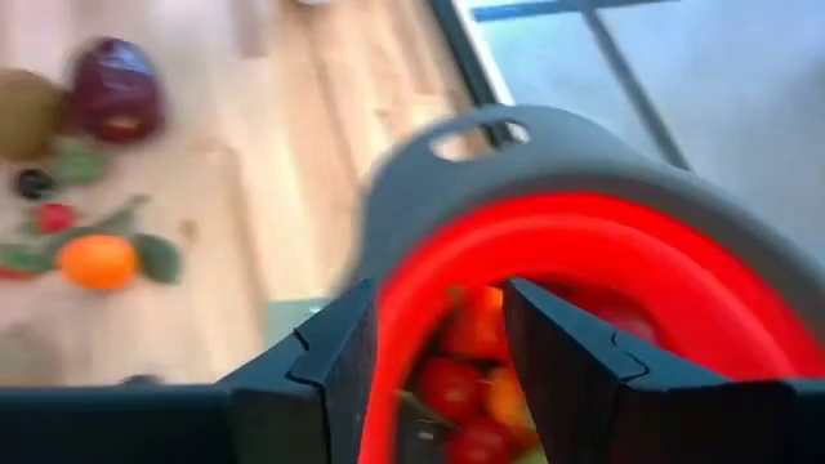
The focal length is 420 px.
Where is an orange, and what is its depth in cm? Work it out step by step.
Location: (98, 257)
Edge pixels: (97, 235), (97, 289)
Apparent size = 289 - 235 = 54 px
Actual size ≈ 3.8 cm
Distance = focal length × actual size / apparent size = 420 × 3.8 / 54 = 29.6 cm
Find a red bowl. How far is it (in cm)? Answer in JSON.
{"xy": [591, 239], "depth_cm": 17.2}
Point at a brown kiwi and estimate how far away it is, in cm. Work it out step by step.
Location: (32, 98)
Edge pixels: (32, 72), (32, 159)
Apparent size = 159 - 72 = 87 px
Actual size ≈ 6.5 cm
Distance = focal length × actual size / apparent size = 420 × 6.5 / 87 = 31.4 cm
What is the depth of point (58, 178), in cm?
33.2
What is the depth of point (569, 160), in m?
0.148
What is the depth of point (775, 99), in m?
1.681
